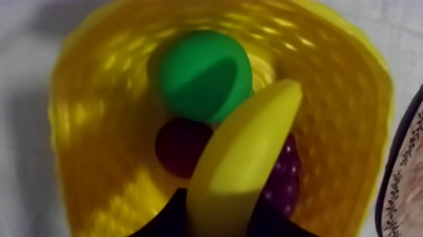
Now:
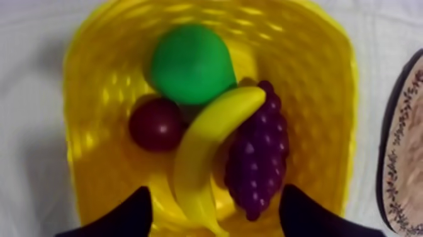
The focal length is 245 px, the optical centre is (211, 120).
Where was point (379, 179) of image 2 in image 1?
[380, 198]
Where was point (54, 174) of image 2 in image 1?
[41, 174]
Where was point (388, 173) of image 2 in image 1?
[391, 192]
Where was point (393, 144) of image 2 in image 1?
[400, 165]
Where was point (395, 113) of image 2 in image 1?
[407, 133]
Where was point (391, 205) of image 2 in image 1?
[388, 222]
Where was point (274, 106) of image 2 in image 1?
moved
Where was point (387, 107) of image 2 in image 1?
[399, 126]
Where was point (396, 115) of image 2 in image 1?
[407, 136]
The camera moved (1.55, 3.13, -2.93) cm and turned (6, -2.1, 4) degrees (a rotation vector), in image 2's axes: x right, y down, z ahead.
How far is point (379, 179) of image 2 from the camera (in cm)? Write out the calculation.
Match in image 1: (380, 198)
Lens distortion: too large to triangulate
Depth ~ 26.9 cm
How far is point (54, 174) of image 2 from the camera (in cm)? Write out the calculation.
Match in image 1: (41, 174)
Lens distortion: too large to triangulate
Depth ~ 25.4 cm
